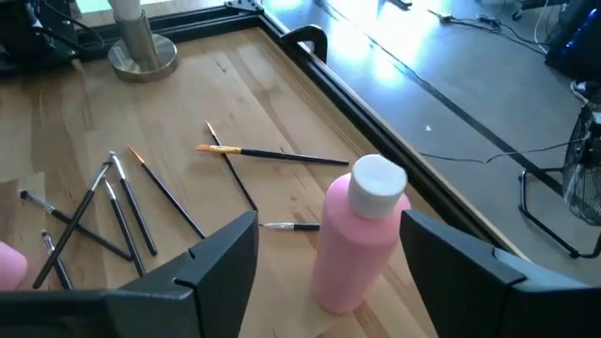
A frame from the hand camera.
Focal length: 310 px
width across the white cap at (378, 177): 2.5 centimetres
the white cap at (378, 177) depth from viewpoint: 14.8 centimetres
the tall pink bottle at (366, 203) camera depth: 14.9 centimetres
